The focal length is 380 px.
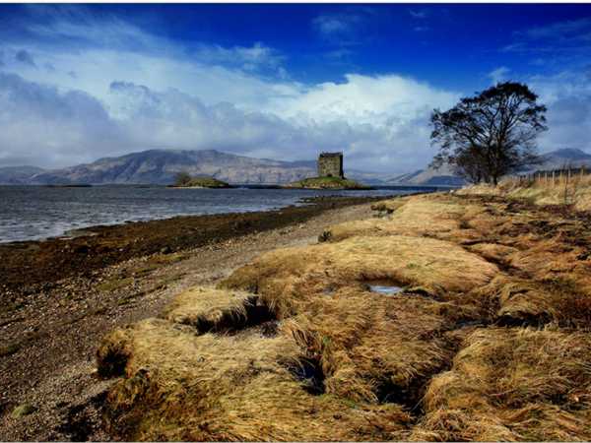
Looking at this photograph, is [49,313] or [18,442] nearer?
[18,442]

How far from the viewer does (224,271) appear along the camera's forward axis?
10.7 metres

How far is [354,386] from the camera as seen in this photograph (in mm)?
4025

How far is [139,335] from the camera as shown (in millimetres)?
5366

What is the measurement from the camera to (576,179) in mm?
23890

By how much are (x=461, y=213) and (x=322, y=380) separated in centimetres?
1449

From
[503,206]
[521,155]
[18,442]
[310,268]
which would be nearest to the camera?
[18,442]

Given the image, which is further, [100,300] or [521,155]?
[521,155]

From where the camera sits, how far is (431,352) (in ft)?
15.1

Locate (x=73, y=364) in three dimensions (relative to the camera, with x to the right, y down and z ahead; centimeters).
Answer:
(-331, 214, 571)

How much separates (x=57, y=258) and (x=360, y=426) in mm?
15683

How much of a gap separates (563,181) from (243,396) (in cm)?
2901

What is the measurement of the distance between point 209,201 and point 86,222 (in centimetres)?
3197

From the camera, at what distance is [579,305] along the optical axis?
577 cm

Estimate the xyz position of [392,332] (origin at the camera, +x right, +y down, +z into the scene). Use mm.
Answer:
(1336, 1527, 5165)

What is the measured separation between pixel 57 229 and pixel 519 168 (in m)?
38.7

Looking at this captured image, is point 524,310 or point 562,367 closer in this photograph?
point 562,367

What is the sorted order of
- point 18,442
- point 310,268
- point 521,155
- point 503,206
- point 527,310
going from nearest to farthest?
point 18,442
point 527,310
point 310,268
point 503,206
point 521,155

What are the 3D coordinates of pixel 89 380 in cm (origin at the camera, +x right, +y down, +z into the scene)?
(-268, 207, 497)

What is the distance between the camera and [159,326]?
18.5 feet

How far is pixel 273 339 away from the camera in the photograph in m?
5.09

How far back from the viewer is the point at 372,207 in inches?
1222

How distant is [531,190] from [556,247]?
2100cm
